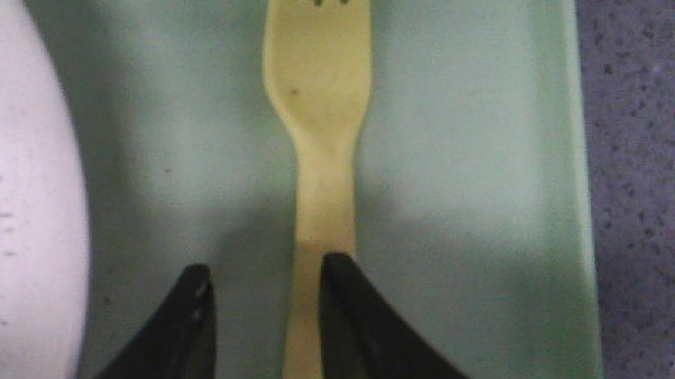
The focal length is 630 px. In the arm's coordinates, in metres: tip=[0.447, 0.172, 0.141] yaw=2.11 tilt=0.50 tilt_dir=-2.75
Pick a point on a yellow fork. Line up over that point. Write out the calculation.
Yellow fork: pixel (318, 35)
Going straight down, the gripper lands at: (269, 294)
Offset right in the picture ≈ 0.012 m
Offset up in the picture ≈ 0.058 m
Picture right, in the arm's axes = (cos(yaw), sin(yaw)) = (cos(2.11), sin(2.11)) = (-0.513, 0.858)
Picture up, in the arm's axes = (-sin(yaw), cos(yaw)) = (-0.858, -0.513)
Move = offset right × picture right + offset up × picture up = 0.012 × (-0.513, 0.858) + 0.058 × (-0.858, -0.513) = (-0.056, -0.019) m
Goal = tip + move = (0.447, 0.172) + (-0.056, -0.019) = (0.391, 0.153) m
Distance to move = √((-0.056)² + (-0.019)²) = 0.059 m
Already lined up (within 0.02 m)? 0.059 ≥ 0.02, so no
